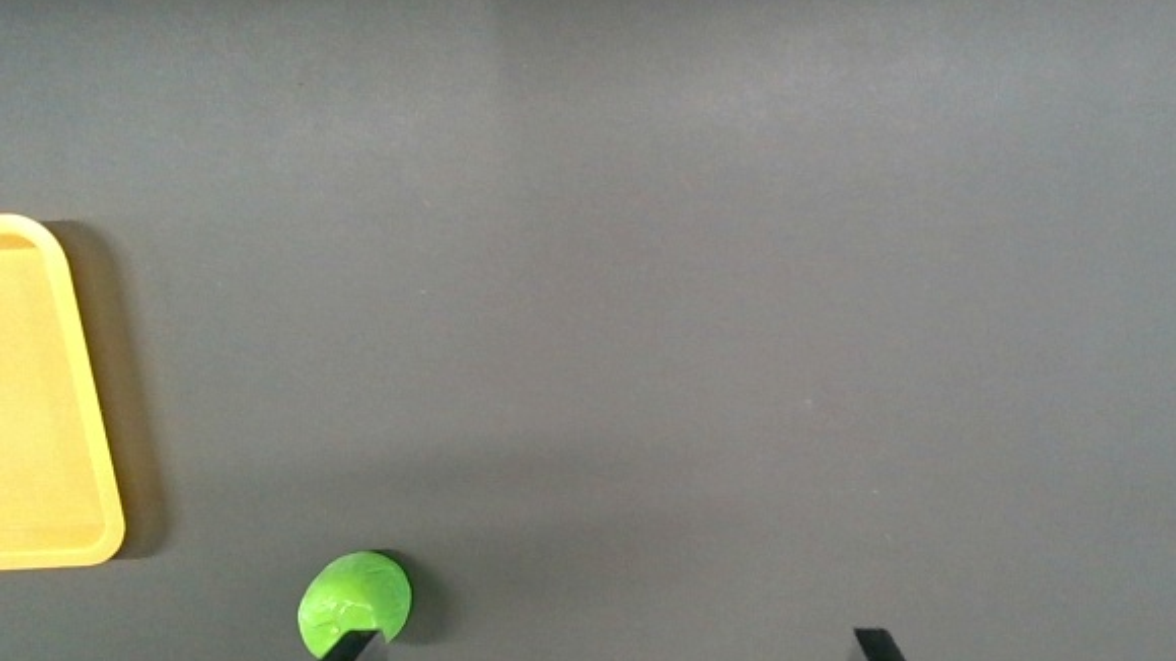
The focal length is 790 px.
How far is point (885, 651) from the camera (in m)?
0.14
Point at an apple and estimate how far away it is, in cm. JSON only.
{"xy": [357, 603], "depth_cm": 55.6}
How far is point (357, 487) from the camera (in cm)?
60.5
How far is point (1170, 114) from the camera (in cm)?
52.5
